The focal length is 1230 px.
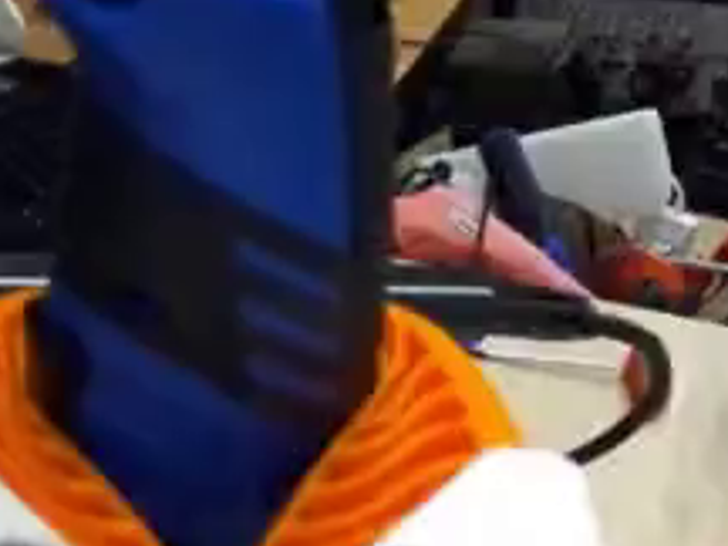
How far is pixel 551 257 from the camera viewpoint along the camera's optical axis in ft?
3.49

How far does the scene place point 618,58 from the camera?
2.80 m

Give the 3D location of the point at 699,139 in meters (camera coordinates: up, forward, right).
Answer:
(0.270, 2.614, 0.664)

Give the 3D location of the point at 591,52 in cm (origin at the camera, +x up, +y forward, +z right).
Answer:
(48.6, 280.7, 48.9)

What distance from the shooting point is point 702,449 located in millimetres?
732

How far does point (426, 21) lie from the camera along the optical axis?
1.69 metres

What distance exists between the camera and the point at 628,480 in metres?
0.71

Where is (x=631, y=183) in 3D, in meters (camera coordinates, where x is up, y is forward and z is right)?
(0.077, 1.098, 0.224)

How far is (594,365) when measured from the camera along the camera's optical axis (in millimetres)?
794

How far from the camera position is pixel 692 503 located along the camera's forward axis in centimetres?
69.4

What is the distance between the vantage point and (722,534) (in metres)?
0.67

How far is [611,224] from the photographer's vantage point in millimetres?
1089
